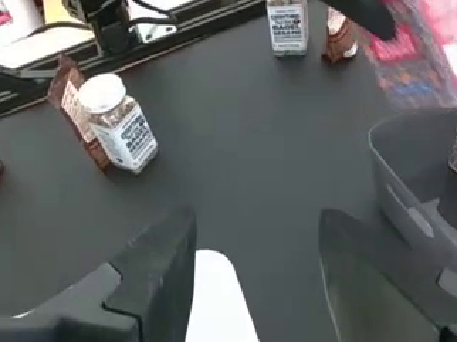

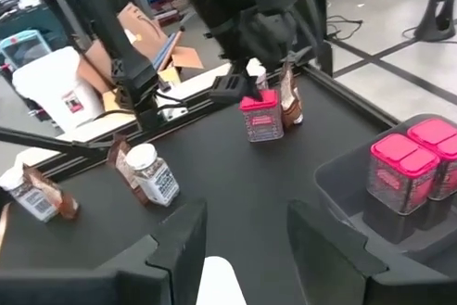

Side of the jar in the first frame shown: left.
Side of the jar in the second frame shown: left.
